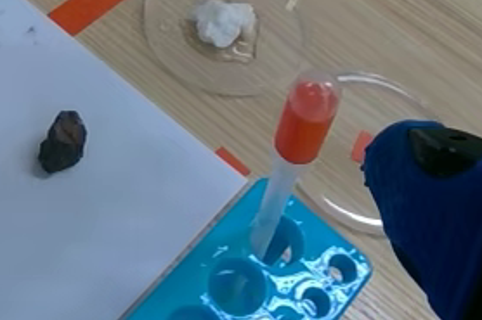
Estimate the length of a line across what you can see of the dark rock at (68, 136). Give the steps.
Real size ≈ 2.8 cm
Edge pixels: (49, 171), (80, 117)
Size in pixels = √((80 - 49)² + (171 - 117)²) = 62 px
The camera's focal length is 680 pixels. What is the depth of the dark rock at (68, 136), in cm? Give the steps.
Distance from the camera = focal length × real size / size in pixels = 680 × 2.8 / 62 = 30.7 cm
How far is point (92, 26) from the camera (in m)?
0.36
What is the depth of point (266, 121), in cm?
34.8
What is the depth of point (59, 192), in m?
0.31
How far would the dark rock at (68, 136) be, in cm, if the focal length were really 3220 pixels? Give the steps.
Distance from the camera = focal length × real size / size in pixels = 3220 × 2.8 / 62 = 145.4 cm
